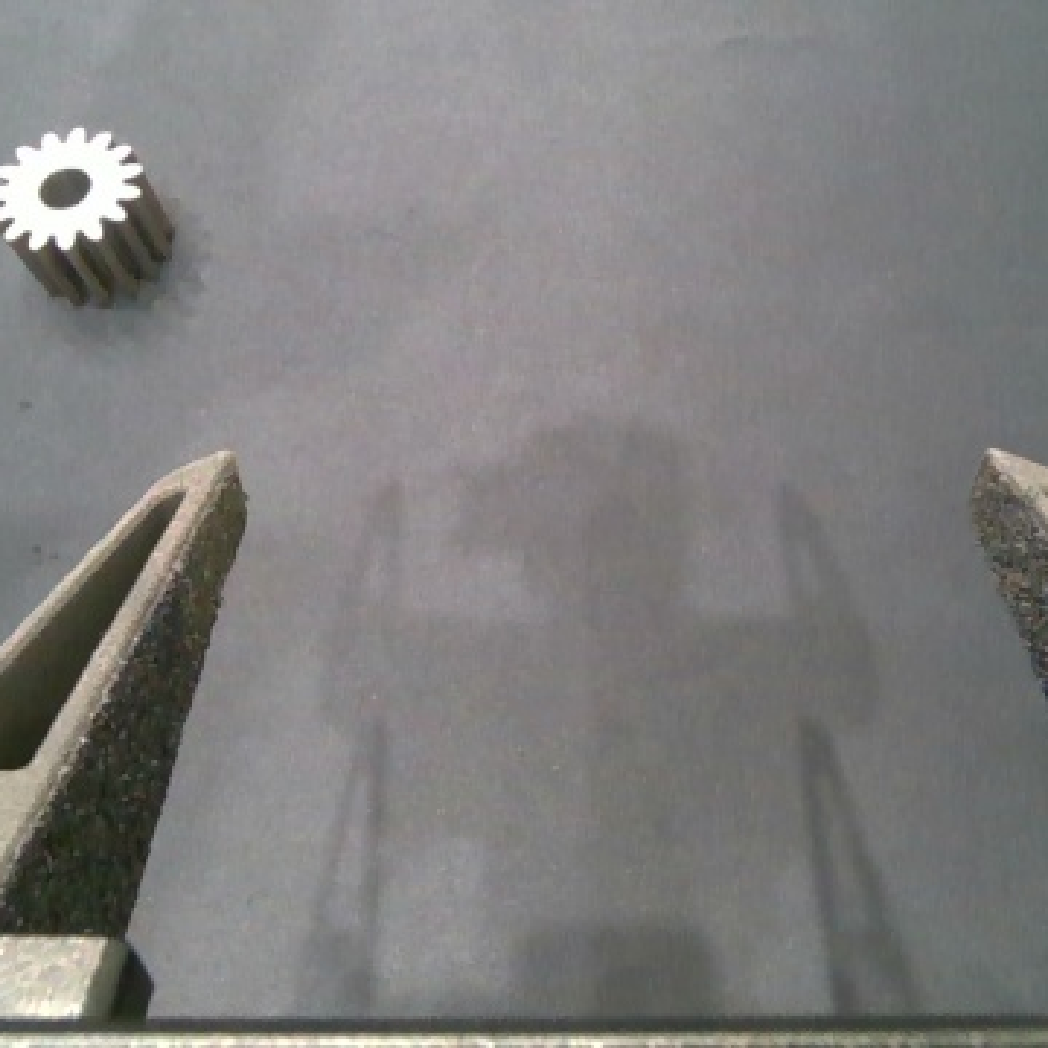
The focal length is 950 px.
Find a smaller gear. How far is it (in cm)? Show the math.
Position in the image: (82, 222)
Opposite edges: (39, 143), (119, 292)
Size in the image = sqrt((119 - 39)**2 + (292 - 143)**2) = 169 px
True size ~ 4.5 cm
Depth = focal length * true size / size in the image = 950 * 4.5 / 169 = 25.3 cm
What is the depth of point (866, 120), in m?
0.293
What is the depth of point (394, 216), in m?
0.282
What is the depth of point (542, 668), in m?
0.229
